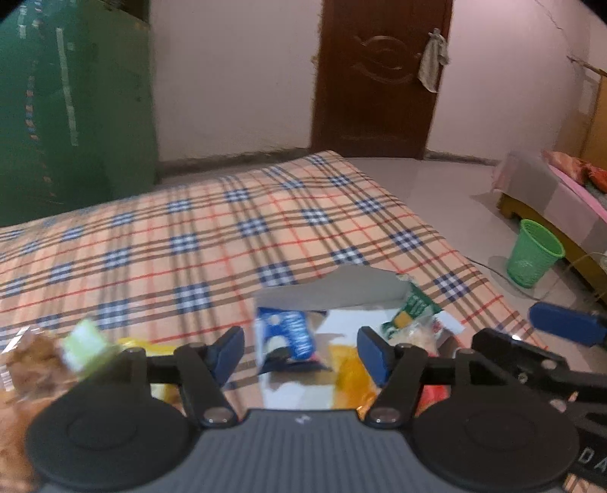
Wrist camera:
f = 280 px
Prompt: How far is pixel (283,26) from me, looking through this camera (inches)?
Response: 40.1

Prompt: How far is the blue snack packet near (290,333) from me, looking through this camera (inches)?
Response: 9.2

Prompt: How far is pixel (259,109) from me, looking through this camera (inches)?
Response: 51.3

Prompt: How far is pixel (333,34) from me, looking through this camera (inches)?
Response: 43.9

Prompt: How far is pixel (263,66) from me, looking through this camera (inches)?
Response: 45.1

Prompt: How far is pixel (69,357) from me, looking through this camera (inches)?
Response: 7.2

